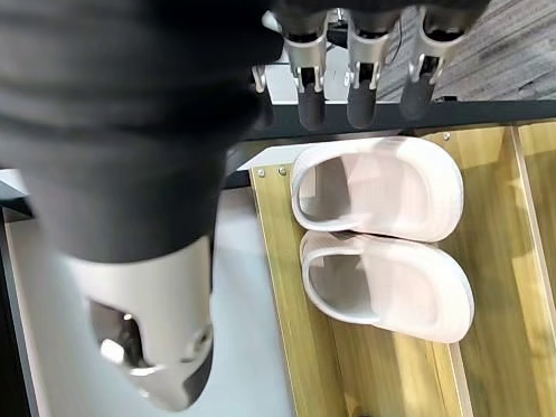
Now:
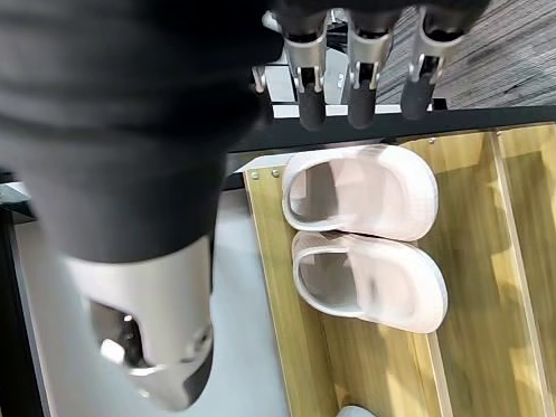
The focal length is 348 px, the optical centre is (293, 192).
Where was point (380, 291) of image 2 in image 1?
[398, 296]
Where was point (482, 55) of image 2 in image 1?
[495, 50]
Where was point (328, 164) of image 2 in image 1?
[340, 160]
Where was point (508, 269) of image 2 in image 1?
[531, 274]
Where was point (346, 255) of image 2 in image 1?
[359, 257]
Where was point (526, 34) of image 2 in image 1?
[542, 27]
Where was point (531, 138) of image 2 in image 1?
[550, 134]
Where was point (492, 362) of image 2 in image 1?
[513, 373]
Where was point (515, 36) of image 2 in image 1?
[530, 30]
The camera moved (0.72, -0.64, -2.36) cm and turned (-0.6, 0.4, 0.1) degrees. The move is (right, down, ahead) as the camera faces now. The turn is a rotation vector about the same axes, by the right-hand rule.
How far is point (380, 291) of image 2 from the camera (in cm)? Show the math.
Match in image 1: (398, 296)
Lens distortion: small
Corrected for the turn = (398, 296) rotated by (0.6, -0.4, -0.1) degrees = (395, 292)
Disparity in x = 395 - 380 = 15 px
Pixels from centre = 395 - 293 = 102 px
Depth = (focal length · move right - pixels from centre · move ahead) / disparity = (348 · 0.72 - 102 · (-2.36)) / 15 = (250.56 - (-240.72)) / 15 = 491.28 / 15 = 32.8 cm
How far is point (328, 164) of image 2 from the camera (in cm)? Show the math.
Match in image 1: (340, 160)
Lens distortion: small
Corrected for the turn = (340, 160) rotated by (0.6, -0.4, -0.1) degrees = (338, 156)
Disparity in x = 338 - 328 = 10 px
Pixels from centre = 338 - 293 = 45 px
Depth = (focal length · move right - pixels from centre · move ahead) / disparity = (348 · 0.72 - 45 · (-2.36)) / 10 = (250.56 - (-106.2)) / 10 = 356.76 / 10 = 35.7 cm
